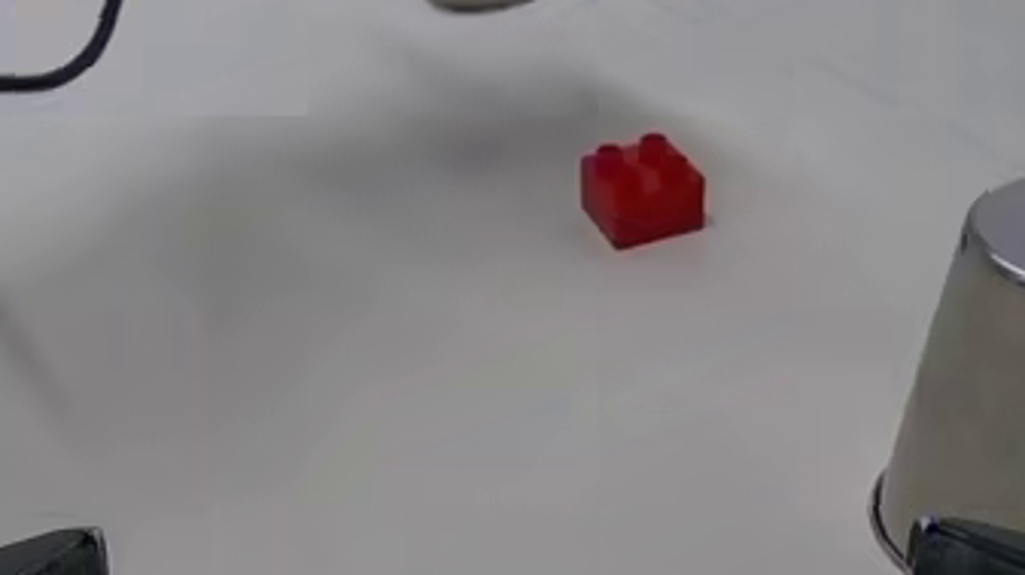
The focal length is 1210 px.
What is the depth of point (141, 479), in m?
0.329
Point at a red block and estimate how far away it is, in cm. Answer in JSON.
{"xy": [643, 187], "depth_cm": 37.5}
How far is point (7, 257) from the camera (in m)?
0.428
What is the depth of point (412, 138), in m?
0.453
